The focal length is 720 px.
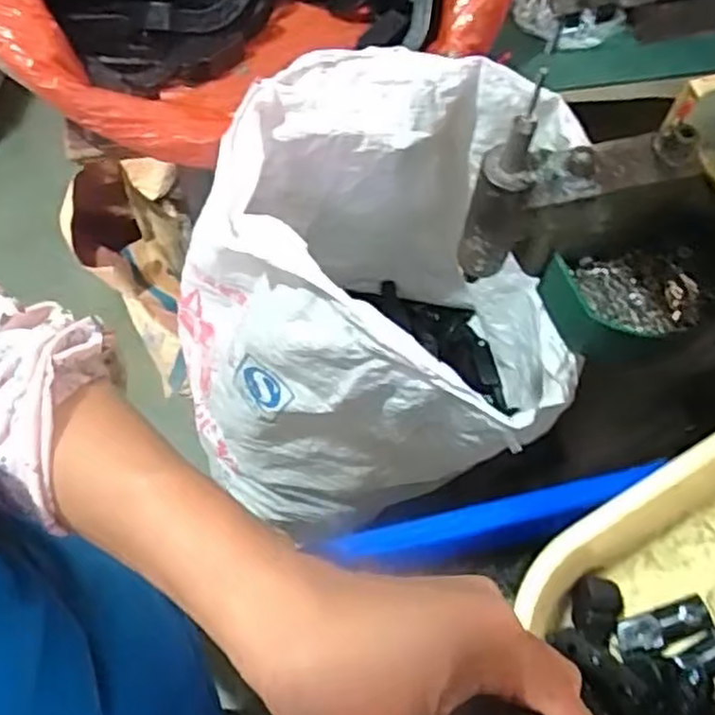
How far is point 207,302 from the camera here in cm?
76.0

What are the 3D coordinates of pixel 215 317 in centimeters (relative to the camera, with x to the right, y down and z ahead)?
(-15.3, -4.4, 77.3)

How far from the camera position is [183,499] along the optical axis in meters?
0.26

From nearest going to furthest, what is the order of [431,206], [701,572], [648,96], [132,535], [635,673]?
[132,535] < [635,673] < [701,572] < [648,96] < [431,206]

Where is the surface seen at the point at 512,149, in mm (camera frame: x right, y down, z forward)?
(95, -128, 439)

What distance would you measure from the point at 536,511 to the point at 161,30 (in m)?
0.57

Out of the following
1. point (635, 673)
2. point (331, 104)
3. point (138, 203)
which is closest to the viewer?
point (635, 673)

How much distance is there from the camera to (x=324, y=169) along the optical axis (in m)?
0.66

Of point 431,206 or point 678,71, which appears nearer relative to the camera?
point 678,71

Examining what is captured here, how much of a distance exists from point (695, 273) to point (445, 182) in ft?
0.95

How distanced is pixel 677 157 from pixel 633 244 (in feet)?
0.25

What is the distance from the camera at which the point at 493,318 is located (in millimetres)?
867

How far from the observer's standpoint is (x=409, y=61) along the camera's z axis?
62.3 cm

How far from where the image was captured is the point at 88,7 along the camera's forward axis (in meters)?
0.65

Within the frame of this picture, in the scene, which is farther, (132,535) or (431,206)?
(431,206)

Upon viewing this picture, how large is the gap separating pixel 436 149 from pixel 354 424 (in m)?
0.29

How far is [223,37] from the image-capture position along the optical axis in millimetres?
703

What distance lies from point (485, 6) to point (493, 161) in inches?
9.79

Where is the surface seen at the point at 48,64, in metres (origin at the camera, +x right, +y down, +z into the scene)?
(-0.265, -0.251, 0.606)

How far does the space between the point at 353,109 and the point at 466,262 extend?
189mm

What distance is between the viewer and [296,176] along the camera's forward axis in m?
0.68

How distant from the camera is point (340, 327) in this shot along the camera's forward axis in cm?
51.3

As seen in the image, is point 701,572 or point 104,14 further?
point 104,14
